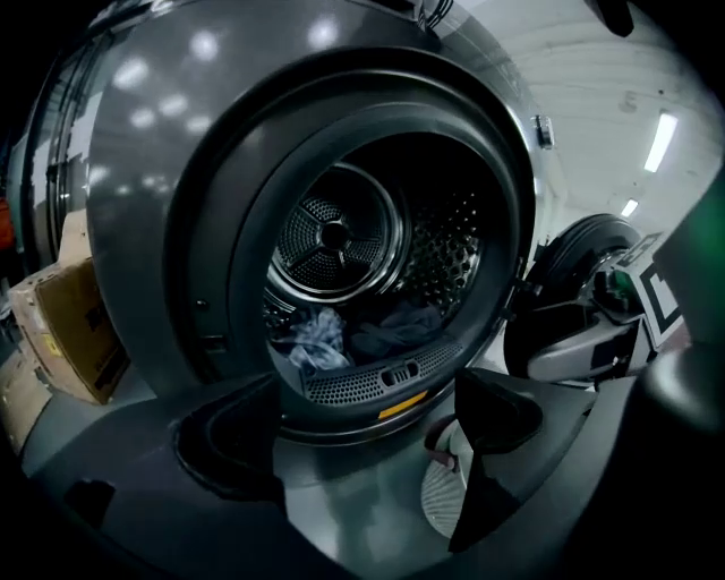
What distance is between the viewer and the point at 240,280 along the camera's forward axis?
0.293 ft

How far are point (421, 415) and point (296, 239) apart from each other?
57.3 cm

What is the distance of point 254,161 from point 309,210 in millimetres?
486

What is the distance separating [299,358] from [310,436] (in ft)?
0.400

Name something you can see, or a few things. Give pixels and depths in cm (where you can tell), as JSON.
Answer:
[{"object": "open machine", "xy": [158, 225]}, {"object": "clothes", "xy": [364, 334], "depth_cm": 34.0}]

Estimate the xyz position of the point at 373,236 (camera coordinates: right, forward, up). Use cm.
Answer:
(2.2, 62.3, 19.8)

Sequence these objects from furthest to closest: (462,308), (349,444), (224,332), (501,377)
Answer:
(462,308) > (349,444) > (224,332) > (501,377)

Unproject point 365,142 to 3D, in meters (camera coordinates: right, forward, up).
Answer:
(-0.001, 0.088, 0.092)

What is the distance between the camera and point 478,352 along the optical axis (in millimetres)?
317

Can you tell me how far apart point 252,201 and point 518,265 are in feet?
1.244

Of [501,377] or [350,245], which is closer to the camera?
[501,377]

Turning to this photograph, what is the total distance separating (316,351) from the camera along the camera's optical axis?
278 millimetres

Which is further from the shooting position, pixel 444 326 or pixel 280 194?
pixel 444 326

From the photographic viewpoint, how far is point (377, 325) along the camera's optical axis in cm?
36.1

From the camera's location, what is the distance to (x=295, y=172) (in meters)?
0.080

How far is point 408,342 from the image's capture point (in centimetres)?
34.0

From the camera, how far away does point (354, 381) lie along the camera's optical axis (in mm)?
237

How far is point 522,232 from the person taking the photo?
0.218 m
